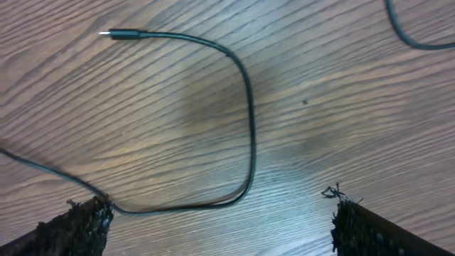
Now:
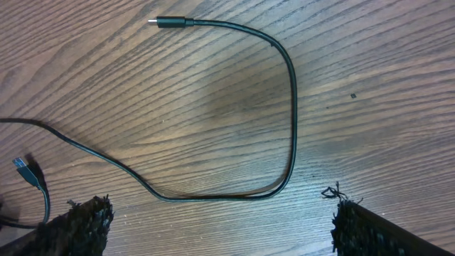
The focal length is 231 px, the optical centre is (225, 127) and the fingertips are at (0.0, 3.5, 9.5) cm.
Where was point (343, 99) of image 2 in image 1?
[296, 106]
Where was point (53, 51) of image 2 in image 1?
out of view
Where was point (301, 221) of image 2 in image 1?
[266, 225]
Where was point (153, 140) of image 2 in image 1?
[114, 153]
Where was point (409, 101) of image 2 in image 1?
[353, 105]
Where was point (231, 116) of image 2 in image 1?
[192, 126]
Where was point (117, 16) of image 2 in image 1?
[70, 28]
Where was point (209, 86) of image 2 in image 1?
[168, 97]
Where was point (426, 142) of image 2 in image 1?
[371, 142]
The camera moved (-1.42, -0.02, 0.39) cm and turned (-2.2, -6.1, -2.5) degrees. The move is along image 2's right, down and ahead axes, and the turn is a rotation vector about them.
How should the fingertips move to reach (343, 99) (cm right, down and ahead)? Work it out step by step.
In image 1: (296, 106)
Lens distortion: small
Without the rotation = (296, 106) rotated by (2.2, 6.1, 2.5) degrees = (325, 100)
Shift in x = 325 − 343 = -18 px
Pixels from centre = 325 − 225 = 100 px
Depth = (focal length × move right − pixels from centre × move ahead) / shift = (231 × (-1.42) − 100 × 0.39) / (-18) = (-328.02 − 39) / (-18) = -367.02 / (-18) = 20.4 cm
Right of the camera = (x − centre x) × depth / focal length = (343 − 225) × 20.4 / 231 = 10.4 cm
Down from the camera = (y − centre y) × depth / focal length = (99 − 127) × 20.4 / 231 = -2.5 cm
Offset = (right, down, depth) − fingertips = (10.4, -2.5, 20.4) − (0.0, 3.5, 9.5) = (10.4, -6.0, 10.9) cm
Would the fingertips close on that exact spot? no
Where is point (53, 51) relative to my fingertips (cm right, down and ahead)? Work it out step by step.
In image 1: out of view, so can't triangulate
Depth by eye ≈ 23.8 cm
Right of the camera ≈ -17.9 cm
Down from the camera ≈ -7.9 cm
Offset = (right, down, depth) − fingertips = (-17.9, -7.9, 23.8) − (0.0, 3.5, 9.5) = (-17.9, -11.4, 14.3) cm
Would the fingertips close on that exact spot? no
